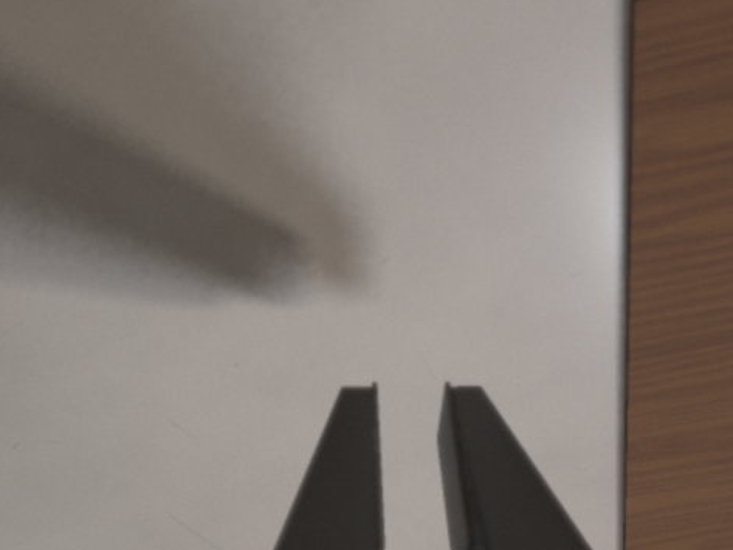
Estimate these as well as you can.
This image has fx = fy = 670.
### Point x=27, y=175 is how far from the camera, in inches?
approximately 4.1 inches

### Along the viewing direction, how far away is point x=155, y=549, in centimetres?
approximately 17.0 centimetres

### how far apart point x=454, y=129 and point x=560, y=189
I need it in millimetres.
approximately 21 millimetres

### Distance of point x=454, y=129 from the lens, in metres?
approximately 0.102 metres

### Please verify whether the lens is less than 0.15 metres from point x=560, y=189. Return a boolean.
true

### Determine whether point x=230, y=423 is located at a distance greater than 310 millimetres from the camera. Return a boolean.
false

